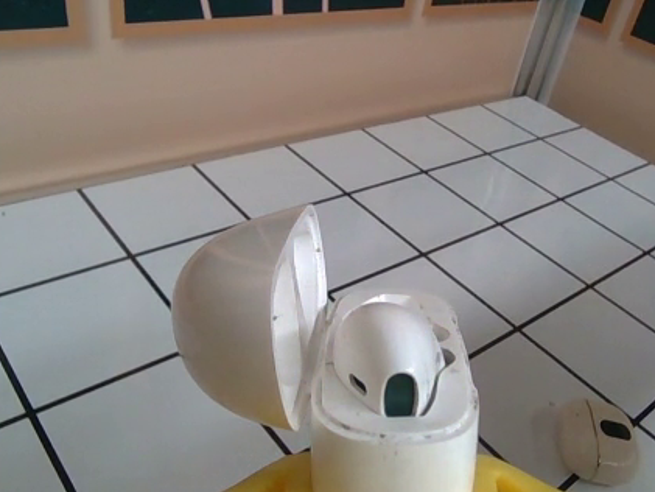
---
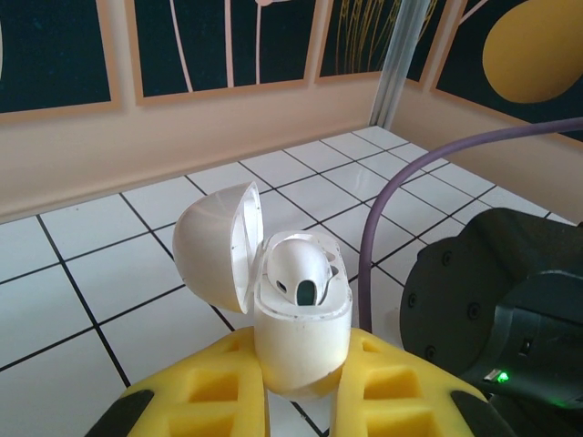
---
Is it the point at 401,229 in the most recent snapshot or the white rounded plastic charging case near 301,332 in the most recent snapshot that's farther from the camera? the point at 401,229 in the most recent snapshot
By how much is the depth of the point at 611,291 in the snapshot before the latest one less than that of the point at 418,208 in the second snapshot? 8.8 centimeters
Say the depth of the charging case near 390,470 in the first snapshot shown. ~6.5 centimeters
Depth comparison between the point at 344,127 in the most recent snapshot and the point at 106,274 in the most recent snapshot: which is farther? the point at 344,127 in the most recent snapshot
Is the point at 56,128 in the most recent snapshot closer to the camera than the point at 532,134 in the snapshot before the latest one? yep
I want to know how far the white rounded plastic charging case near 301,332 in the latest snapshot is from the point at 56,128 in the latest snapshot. ~49.7 centimeters
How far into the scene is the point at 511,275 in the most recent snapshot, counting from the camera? ~11.4 centimeters
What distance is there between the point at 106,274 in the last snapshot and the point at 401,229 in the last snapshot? ~38.9 centimeters
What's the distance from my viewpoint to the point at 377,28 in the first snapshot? ~66.7 centimeters
